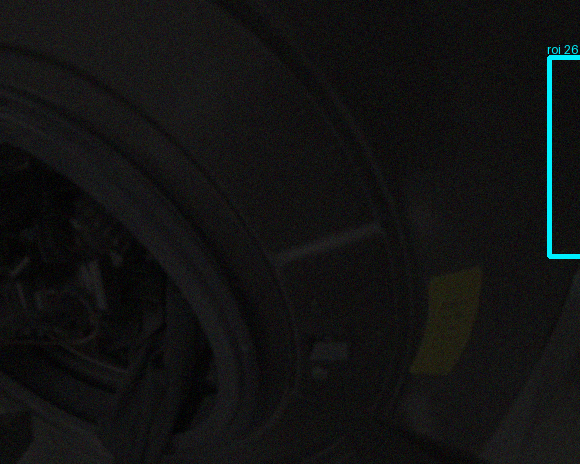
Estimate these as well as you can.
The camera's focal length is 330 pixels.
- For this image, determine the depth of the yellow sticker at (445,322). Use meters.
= 0.127
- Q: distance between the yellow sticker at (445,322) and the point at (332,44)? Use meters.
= 0.104
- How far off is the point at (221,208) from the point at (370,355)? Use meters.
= 0.091
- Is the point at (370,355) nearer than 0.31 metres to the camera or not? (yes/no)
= yes
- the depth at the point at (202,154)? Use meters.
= 0.108
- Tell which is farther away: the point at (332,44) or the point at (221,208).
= point at (221,208)
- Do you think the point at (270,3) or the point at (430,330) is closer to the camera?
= point at (270,3)
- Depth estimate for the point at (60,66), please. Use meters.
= 0.092
